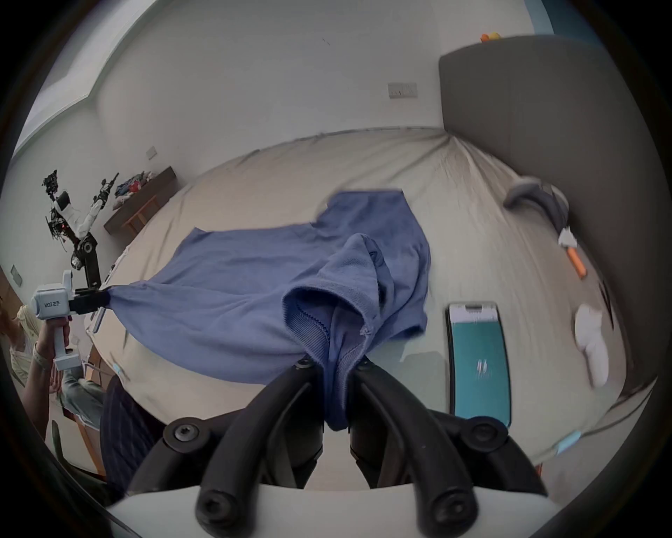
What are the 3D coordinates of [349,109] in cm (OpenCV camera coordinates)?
(8.4, -97.9, 96.0)

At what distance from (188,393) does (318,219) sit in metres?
0.398

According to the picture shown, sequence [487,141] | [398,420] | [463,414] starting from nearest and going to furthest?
1. [398,420]
2. [463,414]
3. [487,141]

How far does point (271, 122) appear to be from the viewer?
1043mm

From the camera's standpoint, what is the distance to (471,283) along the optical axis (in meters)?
0.240

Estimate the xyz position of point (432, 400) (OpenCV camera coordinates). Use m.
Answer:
(0.101, 0.137, 0.163)

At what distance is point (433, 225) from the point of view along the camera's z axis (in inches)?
13.17

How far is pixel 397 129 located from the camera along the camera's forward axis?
94.1 cm

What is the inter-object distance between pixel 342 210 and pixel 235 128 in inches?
52.13

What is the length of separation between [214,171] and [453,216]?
156.0 centimetres

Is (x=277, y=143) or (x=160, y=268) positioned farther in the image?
(x=277, y=143)

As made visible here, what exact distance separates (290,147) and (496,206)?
3.600ft

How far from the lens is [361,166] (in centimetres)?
58.0

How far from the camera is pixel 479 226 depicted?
0.309 metres

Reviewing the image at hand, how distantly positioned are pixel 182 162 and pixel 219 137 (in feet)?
1.666

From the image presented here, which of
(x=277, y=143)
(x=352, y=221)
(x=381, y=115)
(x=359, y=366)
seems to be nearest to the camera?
(x=359, y=366)

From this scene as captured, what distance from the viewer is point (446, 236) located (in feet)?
1.011

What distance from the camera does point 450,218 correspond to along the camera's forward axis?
1.107 feet

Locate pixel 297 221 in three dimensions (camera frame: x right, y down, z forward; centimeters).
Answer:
(-8.5, -10.5, 42.5)

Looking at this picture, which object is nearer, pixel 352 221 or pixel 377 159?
pixel 352 221

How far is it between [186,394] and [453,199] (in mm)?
623

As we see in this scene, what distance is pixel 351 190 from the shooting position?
46.6cm

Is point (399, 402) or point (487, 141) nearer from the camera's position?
point (399, 402)
